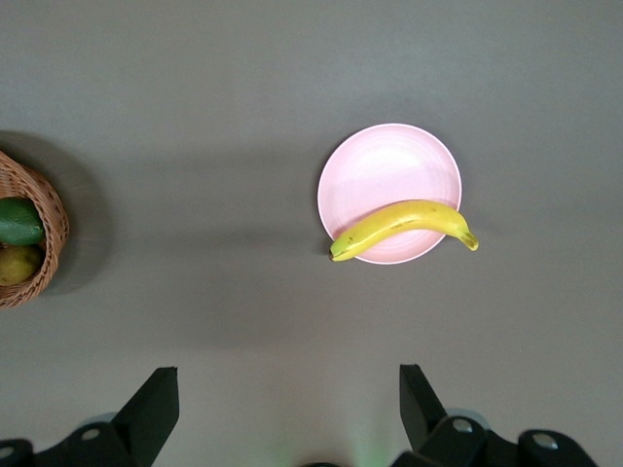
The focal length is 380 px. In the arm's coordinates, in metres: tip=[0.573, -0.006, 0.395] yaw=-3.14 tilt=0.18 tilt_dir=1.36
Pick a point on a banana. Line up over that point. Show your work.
Banana: pixel (410, 214)
Going straight down, the gripper lands at: (313, 197)
Offset right in the image ≈ 0.131 m
Offset up in the image ≈ -0.015 m
Image right, in the arm's axes = (cos(yaw), sin(yaw)) = (cos(-3.14), sin(-3.14)) = (-1.000, -0.002)
Image up, in the arm's axes = (-sin(yaw), cos(yaw)) = (0.002, -1.000)
Move = offset right × image right + offset up × image up = 0.131 × (-1.000, -0.002) + (-0.015) × (0.002, -1.000) = (-0.131, 0.015) m
Target = tip + move = (0.573, -0.006) + (-0.131, 0.015) = (0.442, 0.009) m
Length of the move = √((-0.131)² + 0.015²) = 0.132 m
Already lined up (within 0.02 m)? 0.132 ≥ 0.02, so no
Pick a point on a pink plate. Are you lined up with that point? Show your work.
Pink plate: pixel (390, 162)
Going straight down, the gripper lands at: (313, 197)
Offset right in the image ≈ 0.108 m
Offset up in the image ≈ 0.050 m
Image right, in the arm's axes = (cos(yaw), sin(yaw)) = (cos(-3.14), sin(-3.14)) = (-1.000, -0.002)
Image up, in the arm's axes = (-sin(yaw), cos(yaw)) = (0.002, -1.000)
Move = offset right × image right + offset up × image up = 0.108 × (-1.000, -0.002) + 0.050 × (0.002, -1.000) = (-0.108, -0.050) m
Target = tip + move = (0.573, -0.006) + (-0.108, -0.050) = (0.465, -0.056) m
Length of the move = √((-0.108)² + (-0.050)²) = 0.119 m
Lined up (within 0.02 m)? 0.119 ≥ 0.02, so no
